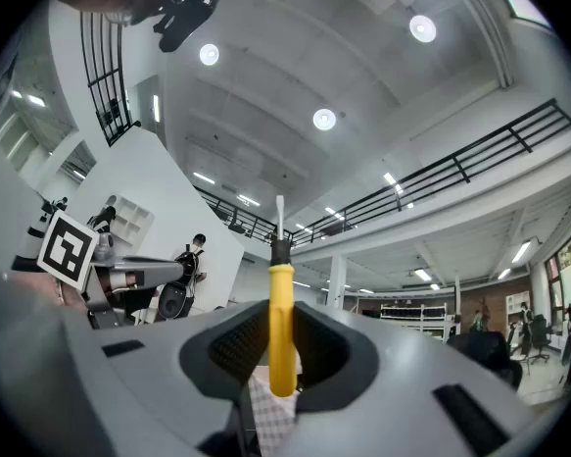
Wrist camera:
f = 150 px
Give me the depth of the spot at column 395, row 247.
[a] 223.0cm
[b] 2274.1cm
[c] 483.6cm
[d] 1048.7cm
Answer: a
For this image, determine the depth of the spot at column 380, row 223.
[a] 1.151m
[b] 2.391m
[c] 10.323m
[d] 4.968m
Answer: b
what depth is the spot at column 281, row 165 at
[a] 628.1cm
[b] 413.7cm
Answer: a
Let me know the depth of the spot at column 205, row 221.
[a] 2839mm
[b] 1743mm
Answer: a
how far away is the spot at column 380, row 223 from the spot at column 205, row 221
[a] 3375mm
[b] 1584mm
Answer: a
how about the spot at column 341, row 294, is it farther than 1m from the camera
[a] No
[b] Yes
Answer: b
